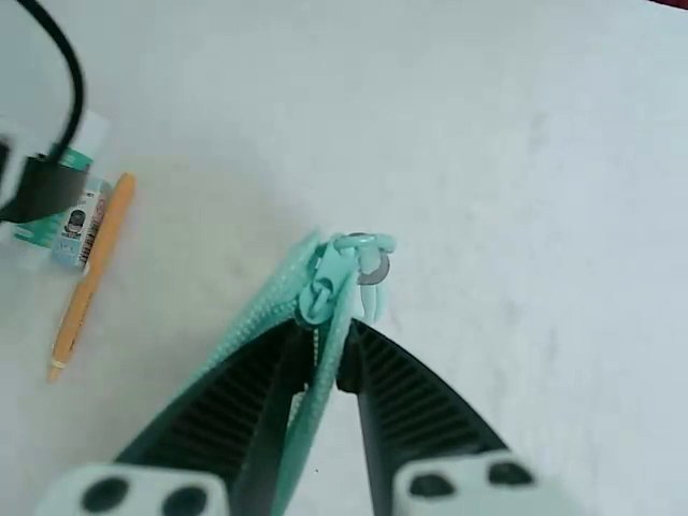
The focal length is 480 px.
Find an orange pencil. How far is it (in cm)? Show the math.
Location: (90, 275)
Endpoints: (53, 379), (129, 173)
Apparent span = √((129 − 53)² + (379 − 173)²) = 220 px
True span ≈ 13.3 cm
Distance from the camera = focal length × true span ÷ apparent span = 480 × 13.3 ÷ 220 = 29.0 cm
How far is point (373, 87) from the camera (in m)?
0.327
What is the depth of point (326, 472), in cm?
29.9
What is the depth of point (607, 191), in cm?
32.8
